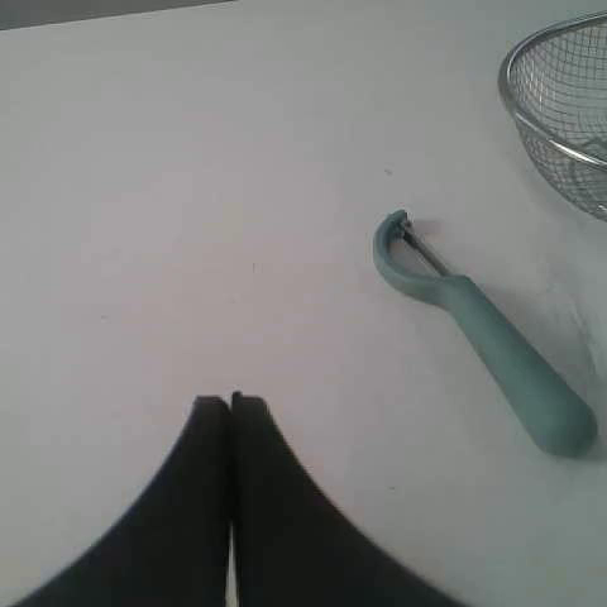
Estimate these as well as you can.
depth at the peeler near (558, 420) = 24.3 cm
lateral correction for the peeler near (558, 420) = right
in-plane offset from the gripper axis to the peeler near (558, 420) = right by 12.9 cm / down by 6.6 cm
